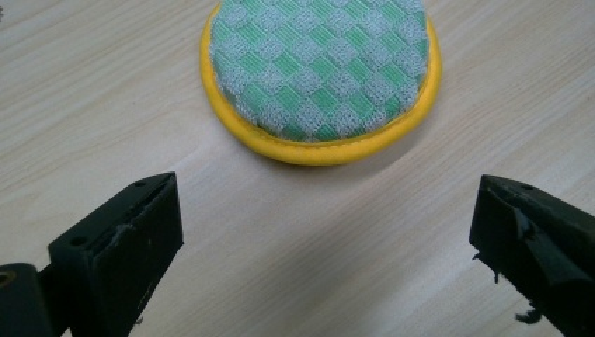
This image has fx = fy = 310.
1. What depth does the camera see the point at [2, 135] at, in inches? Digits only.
6.6
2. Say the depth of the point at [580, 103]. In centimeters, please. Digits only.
15.5
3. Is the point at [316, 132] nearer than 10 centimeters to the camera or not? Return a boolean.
false
